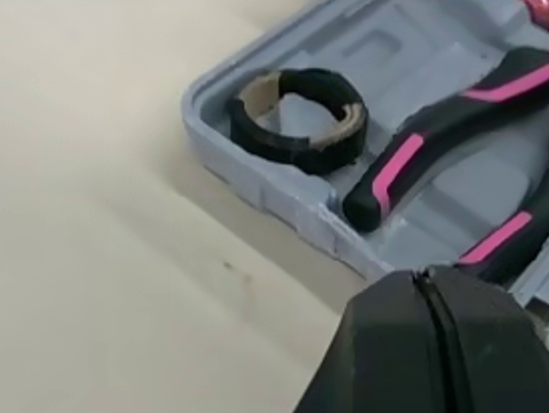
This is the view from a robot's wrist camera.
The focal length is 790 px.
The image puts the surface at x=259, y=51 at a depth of 26 cm.
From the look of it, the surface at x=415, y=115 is 24 cm from the camera.
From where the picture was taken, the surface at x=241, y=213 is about 24 cm away.
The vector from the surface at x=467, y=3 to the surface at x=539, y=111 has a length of 6 cm.
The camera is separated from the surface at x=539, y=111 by 25 cm.
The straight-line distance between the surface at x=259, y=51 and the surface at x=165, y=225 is 7 cm.
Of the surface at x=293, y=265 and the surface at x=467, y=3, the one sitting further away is the surface at x=467, y=3.
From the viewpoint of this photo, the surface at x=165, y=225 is 24 cm away.
